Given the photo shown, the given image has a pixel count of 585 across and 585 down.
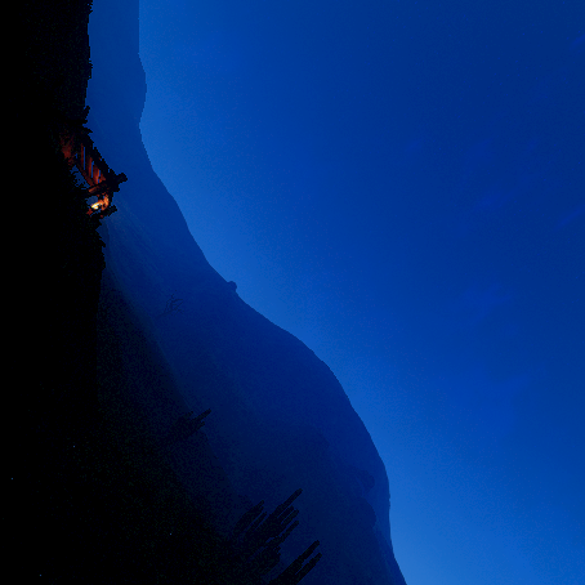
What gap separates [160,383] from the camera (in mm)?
37723

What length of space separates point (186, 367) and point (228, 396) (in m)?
8.55

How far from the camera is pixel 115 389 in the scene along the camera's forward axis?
72.9 ft

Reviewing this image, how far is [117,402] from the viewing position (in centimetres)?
2273

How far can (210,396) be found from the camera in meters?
64.2

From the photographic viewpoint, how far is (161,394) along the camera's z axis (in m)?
37.1

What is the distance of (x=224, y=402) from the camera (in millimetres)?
65763

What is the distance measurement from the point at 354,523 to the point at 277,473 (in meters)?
15.8

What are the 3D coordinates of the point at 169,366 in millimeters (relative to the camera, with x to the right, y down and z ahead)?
(-17067, 10464, 57348)

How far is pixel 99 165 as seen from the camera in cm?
1459

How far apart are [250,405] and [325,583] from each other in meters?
33.2

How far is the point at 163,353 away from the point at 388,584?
1874 inches

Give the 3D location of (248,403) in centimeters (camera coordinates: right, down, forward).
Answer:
(-809, 2054, 7439)

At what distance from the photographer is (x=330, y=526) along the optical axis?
5734 cm

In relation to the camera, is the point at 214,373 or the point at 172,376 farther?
the point at 214,373

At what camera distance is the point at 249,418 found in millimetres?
69655

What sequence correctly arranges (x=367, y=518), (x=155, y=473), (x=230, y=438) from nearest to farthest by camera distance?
(x=155, y=473) < (x=230, y=438) < (x=367, y=518)

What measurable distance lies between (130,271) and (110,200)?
212 feet

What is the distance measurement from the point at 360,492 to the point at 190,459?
2008 inches

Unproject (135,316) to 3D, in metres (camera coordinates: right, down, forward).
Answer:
(-19.32, 3.12, 51.58)

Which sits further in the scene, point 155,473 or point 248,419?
point 248,419

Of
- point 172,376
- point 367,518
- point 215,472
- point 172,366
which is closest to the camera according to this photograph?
point 215,472

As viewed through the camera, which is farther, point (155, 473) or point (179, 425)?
point (179, 425)
